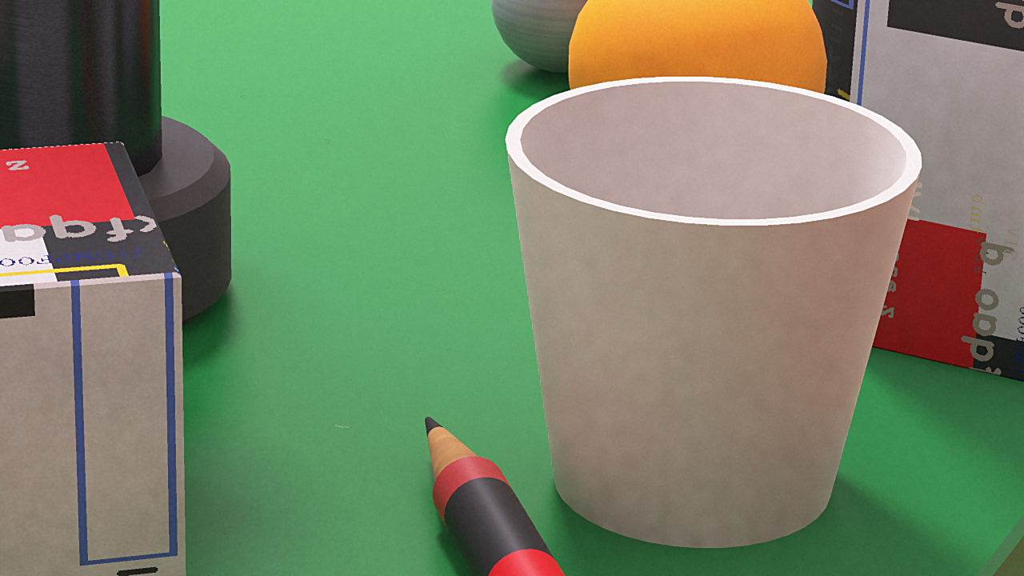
Please compute the straight-line distance between the cup near x=699, y=314 and pixel x=235, y=167. 25.0 cm
How far into the scene is the cup near x=699, y=314, counting from the camera? 57.5 cm
Which is nearer to us in this shot, pixel x=938, y=124 or pixel x=660, y=267? pixel x=660, y=267
Can you tell how far pixel x=91, y=6 is from the camera? 66.6 cm
